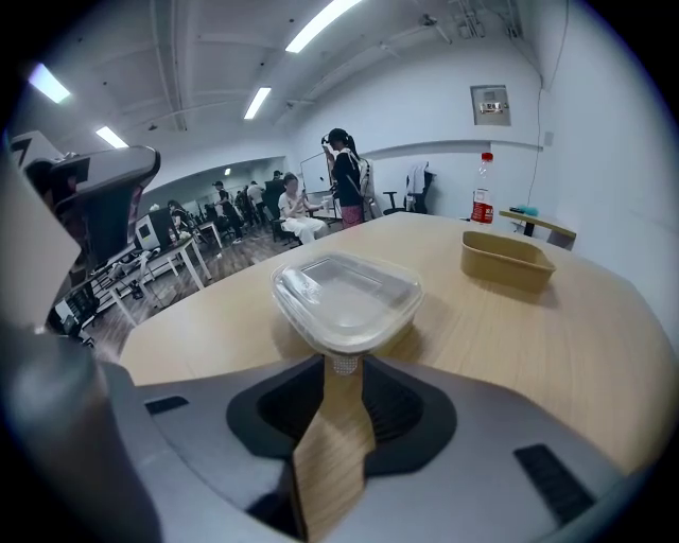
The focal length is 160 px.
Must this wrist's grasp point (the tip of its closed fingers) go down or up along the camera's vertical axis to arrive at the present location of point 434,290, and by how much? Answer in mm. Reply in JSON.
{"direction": "up", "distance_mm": 32}

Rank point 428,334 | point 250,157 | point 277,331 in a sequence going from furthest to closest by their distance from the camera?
point 250,157 → point 277,331 → point 428,334

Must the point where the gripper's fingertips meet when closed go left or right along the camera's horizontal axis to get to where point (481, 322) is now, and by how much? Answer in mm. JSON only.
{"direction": "right", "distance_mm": 162}

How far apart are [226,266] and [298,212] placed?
5.400ft

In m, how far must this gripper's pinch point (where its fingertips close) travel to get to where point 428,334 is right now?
0.104

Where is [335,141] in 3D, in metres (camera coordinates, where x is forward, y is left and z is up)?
(1.389, 0.069, 1.398)

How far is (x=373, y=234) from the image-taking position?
43.7 centimetres

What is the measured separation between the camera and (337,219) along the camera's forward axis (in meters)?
4.098

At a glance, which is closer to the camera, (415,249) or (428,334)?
(428,334)

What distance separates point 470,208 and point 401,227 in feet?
7.552

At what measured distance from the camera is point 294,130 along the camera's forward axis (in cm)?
342.1

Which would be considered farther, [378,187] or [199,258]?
[378,187]

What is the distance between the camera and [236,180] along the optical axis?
396.5cm

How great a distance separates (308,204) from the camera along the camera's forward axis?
83.05 inches

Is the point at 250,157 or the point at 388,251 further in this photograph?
the point at 250,157

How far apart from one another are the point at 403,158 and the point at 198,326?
10.147 ft

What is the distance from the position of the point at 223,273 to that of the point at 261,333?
2738 millimetres

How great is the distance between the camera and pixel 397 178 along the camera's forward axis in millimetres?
2477

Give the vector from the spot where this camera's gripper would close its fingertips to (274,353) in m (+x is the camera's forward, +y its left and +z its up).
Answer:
(0.049, 0.066, -0.032)

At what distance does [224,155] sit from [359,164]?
4.041 meters

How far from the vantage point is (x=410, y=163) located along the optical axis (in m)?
2.182

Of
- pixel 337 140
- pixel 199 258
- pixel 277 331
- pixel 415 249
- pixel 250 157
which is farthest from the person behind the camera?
pixel 250 157

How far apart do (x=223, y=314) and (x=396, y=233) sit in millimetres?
439

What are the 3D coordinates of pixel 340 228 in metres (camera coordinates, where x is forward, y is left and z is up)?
(3.469, 0.053, 1.035)

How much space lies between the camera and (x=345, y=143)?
142.4cm

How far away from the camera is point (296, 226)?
5.991 feet

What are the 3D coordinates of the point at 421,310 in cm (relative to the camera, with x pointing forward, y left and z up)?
(17.9, -9.5, -4.2)
